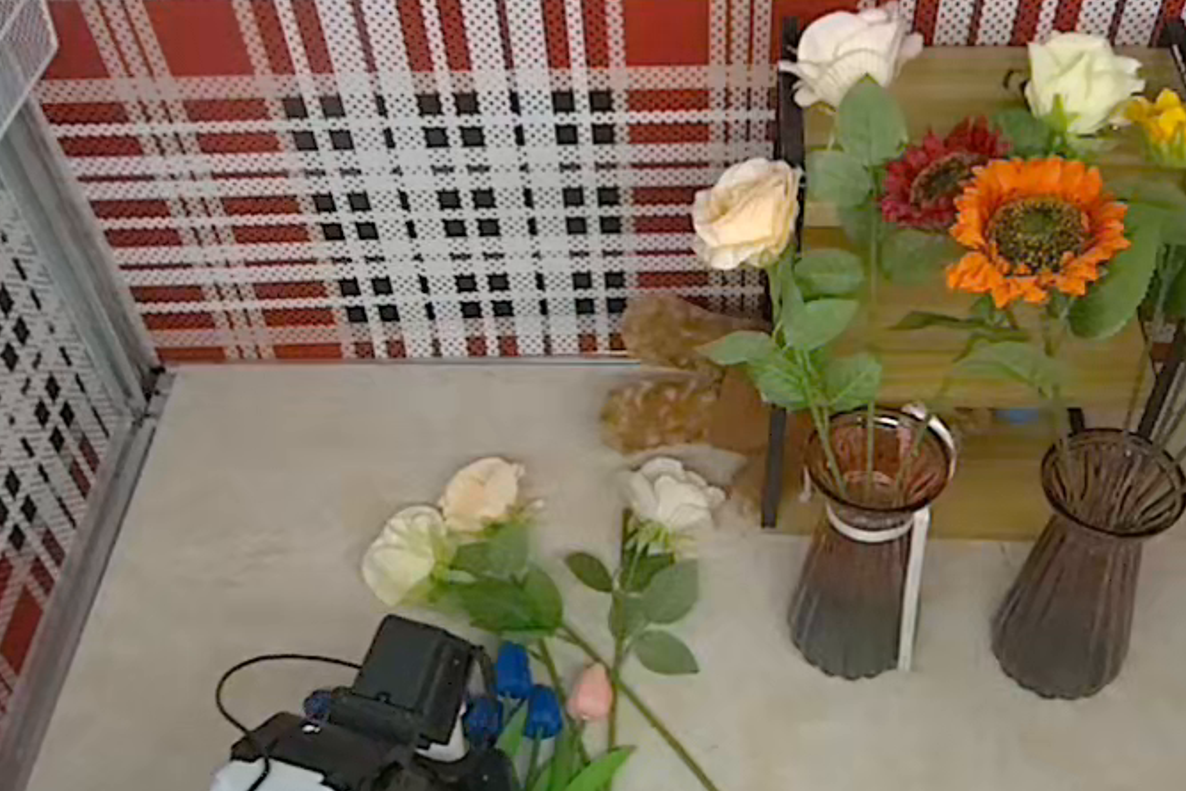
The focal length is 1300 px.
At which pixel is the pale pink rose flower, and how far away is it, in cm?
(854, 57), 79.6 cm
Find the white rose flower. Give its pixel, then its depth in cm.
(1081, 82), 80.1 cm
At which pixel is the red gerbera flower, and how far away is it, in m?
(920, 176), 0.792 m
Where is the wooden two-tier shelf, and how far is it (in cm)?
(975, 258), 70.6 cm
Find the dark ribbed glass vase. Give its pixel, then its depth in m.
(1064, 626), 0.957 m
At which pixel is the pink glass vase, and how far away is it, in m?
(873, 473), 0.935 m
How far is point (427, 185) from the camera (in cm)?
114.7
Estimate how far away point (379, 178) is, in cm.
113.3
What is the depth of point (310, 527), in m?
1.13
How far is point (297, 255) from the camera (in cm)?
119.5
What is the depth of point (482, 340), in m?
1.29
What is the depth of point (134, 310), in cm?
123.9
